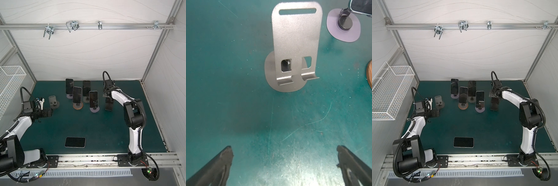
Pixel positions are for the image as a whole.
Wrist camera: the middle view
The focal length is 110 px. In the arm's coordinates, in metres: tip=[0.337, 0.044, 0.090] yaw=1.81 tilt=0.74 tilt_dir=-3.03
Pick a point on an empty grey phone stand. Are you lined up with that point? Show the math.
Empty grey phone stand: at (294, 48)
Where the gripper would land, going straight down: (278, 140)
Gap right in the image ~ 0.015 m
Gap up in the image ~ 0.109 m
Image right, in the arm's axes = (cos(yaw), sin(yaw)) = (cos(1.81), sin(1.81)) = (-0.237, 0.972)
Image up, in the arm's axes = (-sin(yaw), cos(yaw)) = (-0.972, -0.237)
Move = gap right * image right + gap up * image up = 0.015 * (-0.237, 0.972) + 0.109 * (-0.972, -0.237) = (-0.110, -0.011) m
Target = tip + move = (0.337, 0.044) + (-0.110, -0.011) = (0.227, 0.033) m
Length of the move = sqrt((-0.110)**2 + (-0.011)**2) = 0.111 m
Lined up (within 0.02 m)? 0.111 >= 0.02, so no
